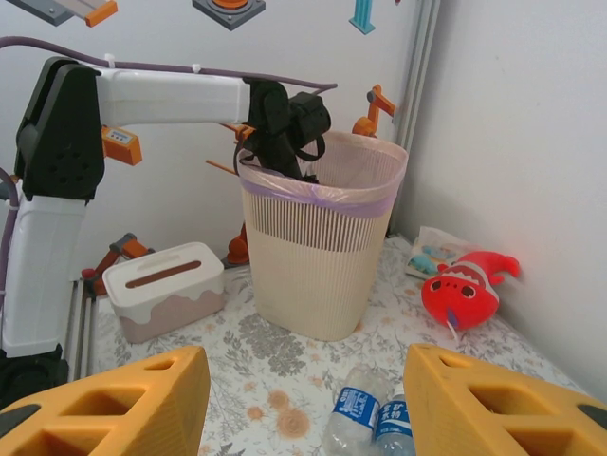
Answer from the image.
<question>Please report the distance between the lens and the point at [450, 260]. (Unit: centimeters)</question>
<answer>Approximately 78.3 cm.</answer>
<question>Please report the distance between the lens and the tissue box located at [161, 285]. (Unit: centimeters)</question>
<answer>Approximately 62.3 cm.</answer>
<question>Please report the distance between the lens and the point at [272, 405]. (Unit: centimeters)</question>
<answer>Approximately 54.2 cm.</answer>
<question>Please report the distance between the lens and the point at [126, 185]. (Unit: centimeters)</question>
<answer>Approximately 70.5 cm.</answer>
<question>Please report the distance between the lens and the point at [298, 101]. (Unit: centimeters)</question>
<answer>Approximately 55.2 cm.</answer>
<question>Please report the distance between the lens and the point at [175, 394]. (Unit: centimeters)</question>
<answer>Approximately 7.3 cm.</answer>
